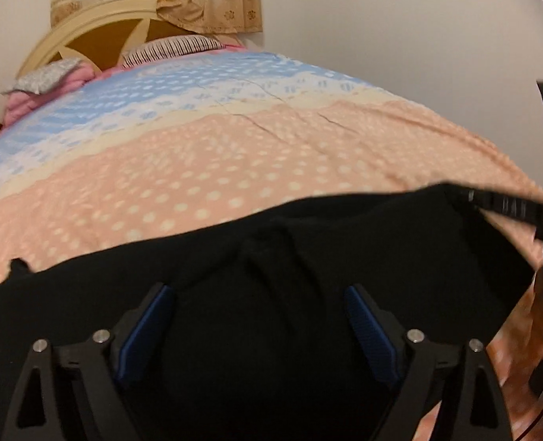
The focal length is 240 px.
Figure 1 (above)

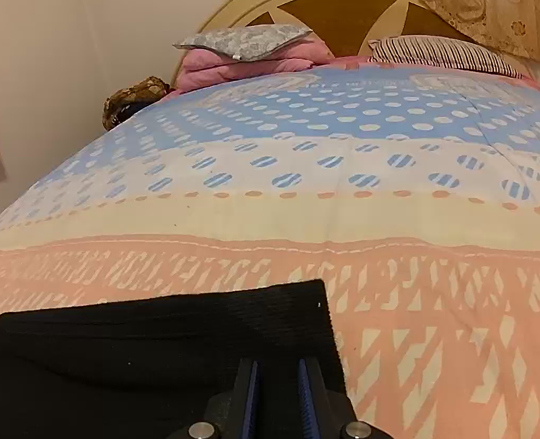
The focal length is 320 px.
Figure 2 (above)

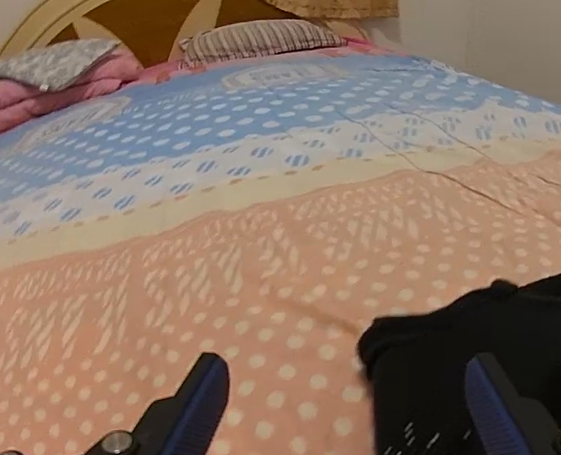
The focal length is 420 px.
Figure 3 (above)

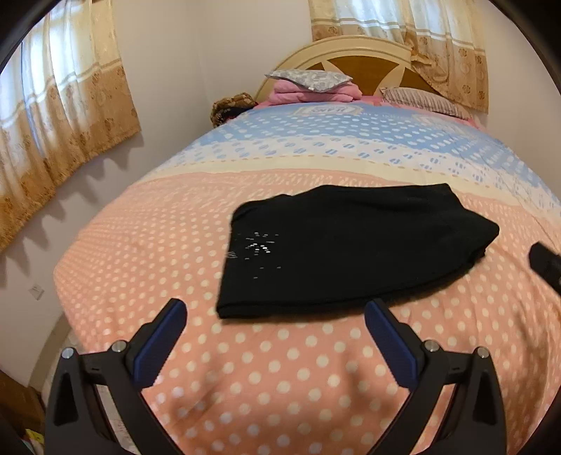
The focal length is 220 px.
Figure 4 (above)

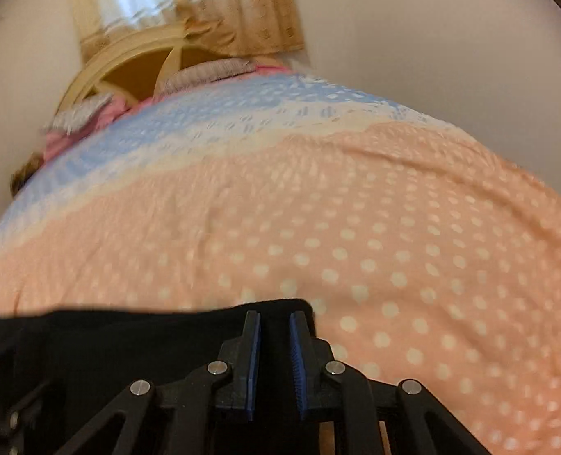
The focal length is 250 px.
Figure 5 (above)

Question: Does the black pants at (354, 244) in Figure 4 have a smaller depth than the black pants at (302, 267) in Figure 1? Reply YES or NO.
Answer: NO

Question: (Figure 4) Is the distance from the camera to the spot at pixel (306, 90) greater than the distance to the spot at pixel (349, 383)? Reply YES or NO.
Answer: YES

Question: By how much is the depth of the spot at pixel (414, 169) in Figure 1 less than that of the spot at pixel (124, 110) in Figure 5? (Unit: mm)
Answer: 917

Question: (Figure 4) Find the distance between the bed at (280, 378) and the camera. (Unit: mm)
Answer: 142

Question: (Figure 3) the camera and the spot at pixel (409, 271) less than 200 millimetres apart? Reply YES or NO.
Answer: NO

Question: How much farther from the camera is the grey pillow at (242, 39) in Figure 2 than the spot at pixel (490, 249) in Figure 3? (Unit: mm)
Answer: 790

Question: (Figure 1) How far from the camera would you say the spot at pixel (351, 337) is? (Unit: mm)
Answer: 91

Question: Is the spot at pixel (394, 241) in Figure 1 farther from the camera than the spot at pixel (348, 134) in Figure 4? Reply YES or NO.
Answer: NO

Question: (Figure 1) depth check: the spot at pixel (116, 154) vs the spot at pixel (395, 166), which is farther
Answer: spot at pixel (116, 154)

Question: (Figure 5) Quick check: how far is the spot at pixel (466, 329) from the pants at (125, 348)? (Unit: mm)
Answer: 193

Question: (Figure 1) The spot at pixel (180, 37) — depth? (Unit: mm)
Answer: 1087

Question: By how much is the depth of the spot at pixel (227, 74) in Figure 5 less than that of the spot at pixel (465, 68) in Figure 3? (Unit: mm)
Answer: 743

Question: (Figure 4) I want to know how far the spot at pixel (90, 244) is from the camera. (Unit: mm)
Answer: 330

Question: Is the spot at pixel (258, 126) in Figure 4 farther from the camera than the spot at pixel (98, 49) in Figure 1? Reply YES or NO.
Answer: NO

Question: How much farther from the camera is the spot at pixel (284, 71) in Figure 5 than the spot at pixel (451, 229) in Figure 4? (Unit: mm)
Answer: 946

